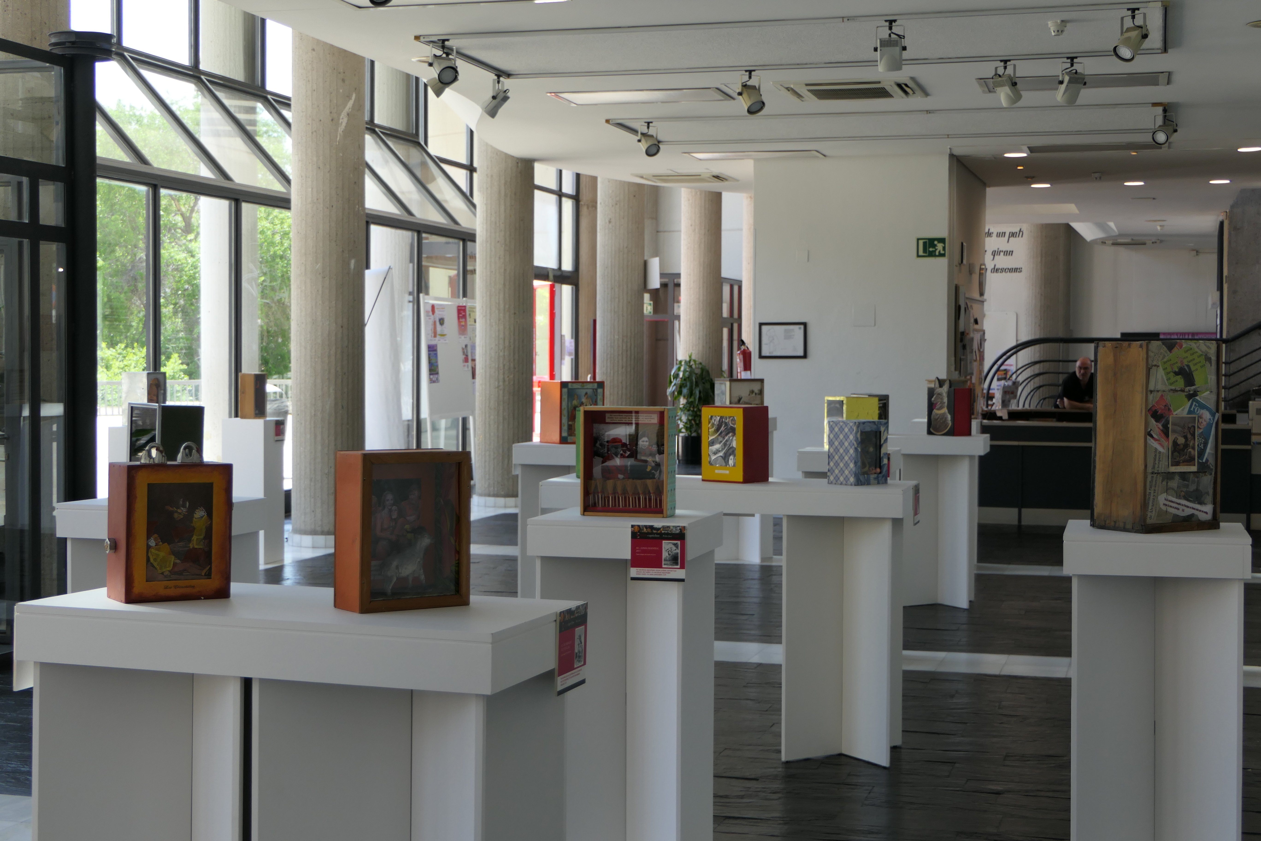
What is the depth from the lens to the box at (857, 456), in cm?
704.9
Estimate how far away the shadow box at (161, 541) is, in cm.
366.9
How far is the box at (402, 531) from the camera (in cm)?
338.9
